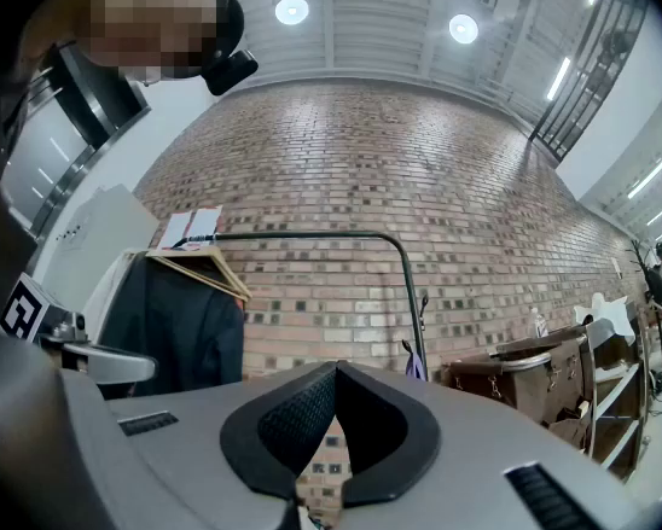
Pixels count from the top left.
need distance the surface at 475,390 to the surface at 436,229
Approx. 83.0 cm.
Does the rack post @ 411,300 sit beyond the 27 cm mark from the camera?
Yes.
Roughly how far is the rack post @ 411,300 from the surface at 476,192 in the actual scene?
Approx. 121.7 cm.
what depth is the surface at 321,306 at
Approx. 79.0 cm.
How far from the camera would you say the surface at 476,192 is?
Approx. 111.5 cm.
What's the depth of the surface at 436,229 in this frame?
Approx. 95.8 cm.
What's the distance to the surface at 337,345 from the camera position?
Approx. 71.3 cm.
Is the surface at 475,390 or the surface at 216,368 the nearer one?
The surface at 475,390.
